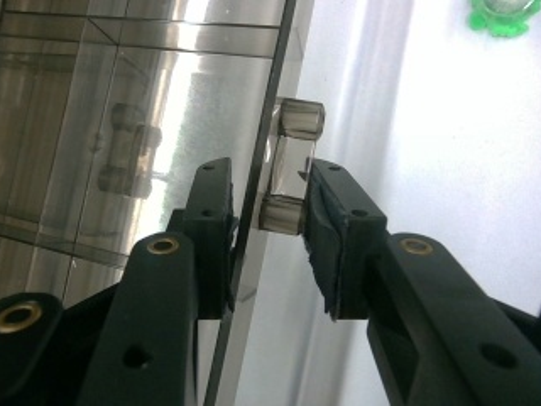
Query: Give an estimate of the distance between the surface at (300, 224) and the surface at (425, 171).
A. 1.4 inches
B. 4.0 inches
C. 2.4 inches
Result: C
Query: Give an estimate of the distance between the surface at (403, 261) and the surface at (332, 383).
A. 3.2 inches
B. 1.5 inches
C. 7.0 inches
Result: A
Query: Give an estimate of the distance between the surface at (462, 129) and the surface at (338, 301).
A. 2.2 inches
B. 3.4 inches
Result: B
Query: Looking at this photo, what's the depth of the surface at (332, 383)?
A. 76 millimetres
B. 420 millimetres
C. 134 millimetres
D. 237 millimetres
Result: C
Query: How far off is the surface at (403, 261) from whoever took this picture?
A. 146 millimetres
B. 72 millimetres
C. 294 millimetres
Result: B
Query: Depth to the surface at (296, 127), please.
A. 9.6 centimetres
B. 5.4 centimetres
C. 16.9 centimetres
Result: A
